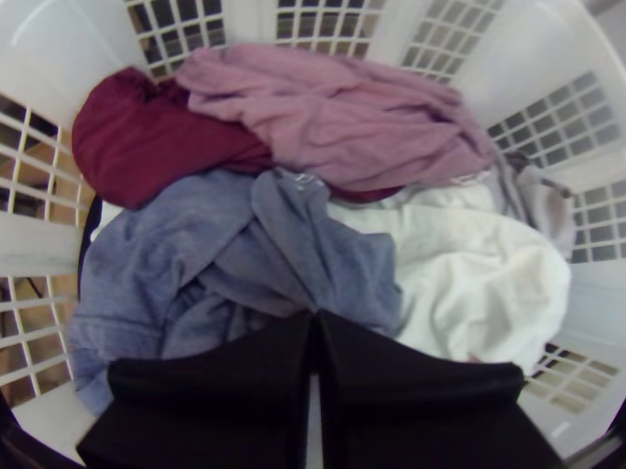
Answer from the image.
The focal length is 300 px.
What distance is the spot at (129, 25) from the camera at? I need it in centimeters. about 16.6 cm
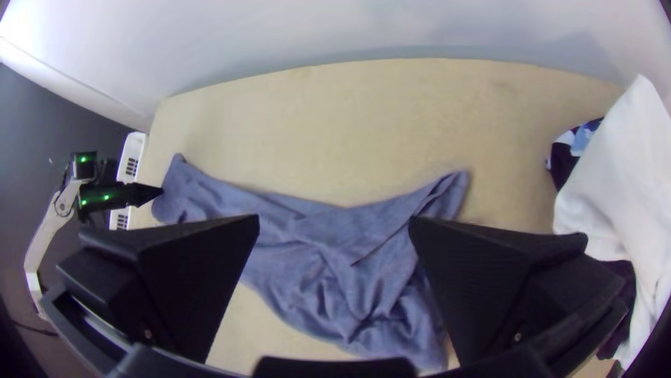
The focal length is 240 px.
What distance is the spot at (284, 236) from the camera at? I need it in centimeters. about 30.0 cm
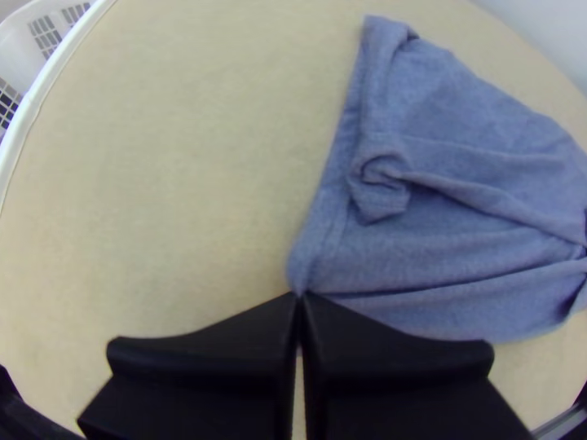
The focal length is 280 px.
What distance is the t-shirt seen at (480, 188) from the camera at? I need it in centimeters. about 15.5 cm
